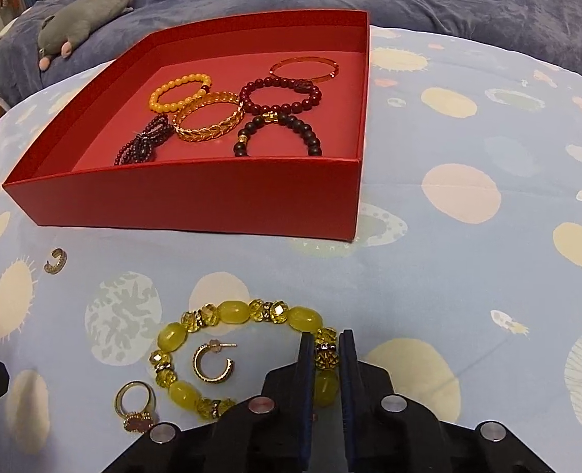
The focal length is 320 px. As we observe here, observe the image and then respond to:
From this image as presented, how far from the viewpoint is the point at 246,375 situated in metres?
0.120

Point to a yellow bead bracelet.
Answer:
[234, 314]

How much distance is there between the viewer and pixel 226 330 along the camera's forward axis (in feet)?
0.436

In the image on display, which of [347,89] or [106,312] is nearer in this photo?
[106,312]

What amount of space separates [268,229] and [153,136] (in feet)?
0.439

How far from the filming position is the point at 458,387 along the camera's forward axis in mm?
104

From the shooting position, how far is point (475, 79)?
0.247m

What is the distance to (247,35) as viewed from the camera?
0.940ft

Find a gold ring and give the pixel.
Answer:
[135,407]

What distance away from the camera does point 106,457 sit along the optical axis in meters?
0.101

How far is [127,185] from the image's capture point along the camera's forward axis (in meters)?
0.140

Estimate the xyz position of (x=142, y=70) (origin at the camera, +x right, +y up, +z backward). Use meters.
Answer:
(-0.168, 0.184, -0.294)

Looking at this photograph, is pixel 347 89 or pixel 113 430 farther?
pixel 347 89

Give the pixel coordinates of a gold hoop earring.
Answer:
(212, 364)

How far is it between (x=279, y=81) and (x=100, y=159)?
161 millimetres

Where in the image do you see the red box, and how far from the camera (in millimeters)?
[203,198], 141 millimeters

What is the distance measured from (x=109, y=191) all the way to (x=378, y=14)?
2.566ft

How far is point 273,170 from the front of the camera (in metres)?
0.119

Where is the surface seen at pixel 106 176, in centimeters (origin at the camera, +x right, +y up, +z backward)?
(-9.0, 3.0, -13.6)

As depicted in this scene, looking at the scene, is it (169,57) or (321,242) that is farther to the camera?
(169,57)

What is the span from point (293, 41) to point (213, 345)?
293 millimetres
